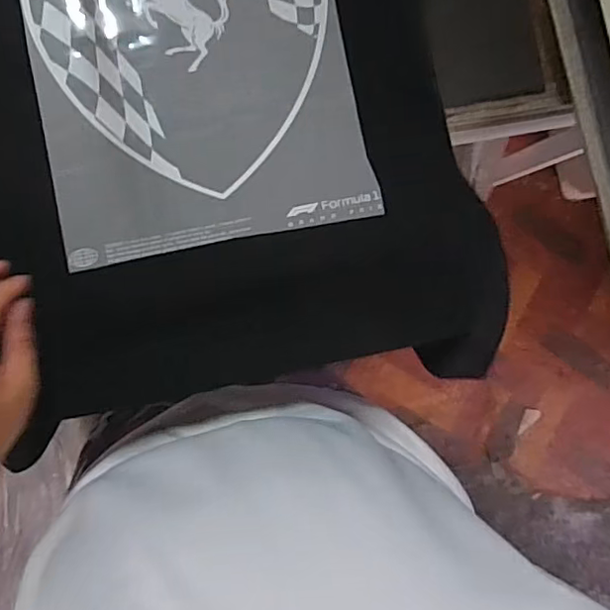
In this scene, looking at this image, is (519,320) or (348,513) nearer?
(348,513)

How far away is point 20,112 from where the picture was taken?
0.504 m

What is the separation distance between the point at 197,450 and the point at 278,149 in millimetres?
243

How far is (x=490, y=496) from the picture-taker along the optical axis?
1.511 metres

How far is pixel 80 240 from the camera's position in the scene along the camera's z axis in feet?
1.423

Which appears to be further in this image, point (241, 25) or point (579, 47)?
point (579, 47)

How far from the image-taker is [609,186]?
554 mm

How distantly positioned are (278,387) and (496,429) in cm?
109.7

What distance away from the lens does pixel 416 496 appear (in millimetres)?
322

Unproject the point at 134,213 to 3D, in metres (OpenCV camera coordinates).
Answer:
(-0.140, -0.075, 0.443)

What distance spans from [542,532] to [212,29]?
1509mm

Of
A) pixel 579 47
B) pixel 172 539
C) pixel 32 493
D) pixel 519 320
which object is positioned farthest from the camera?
pixel 519 320

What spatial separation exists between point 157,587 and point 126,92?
1.167 feet

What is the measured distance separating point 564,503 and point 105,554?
152.0cm

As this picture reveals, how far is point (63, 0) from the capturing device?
1.402 ft

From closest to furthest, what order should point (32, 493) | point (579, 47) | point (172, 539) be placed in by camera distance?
1. point (172, 539)
2. point (579, 47)
3. point (32, 493)

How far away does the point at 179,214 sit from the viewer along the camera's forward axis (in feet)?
1.472

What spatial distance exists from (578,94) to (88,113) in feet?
1.475

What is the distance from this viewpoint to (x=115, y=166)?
43.8 centimetres

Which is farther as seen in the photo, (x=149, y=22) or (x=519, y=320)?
(x=519, y=320)

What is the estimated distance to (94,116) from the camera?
17.06 inches

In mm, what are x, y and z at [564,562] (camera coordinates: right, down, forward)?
(612, 611, 1546)

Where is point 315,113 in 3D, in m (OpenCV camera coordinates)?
(0.006, -0.161, 0.465)
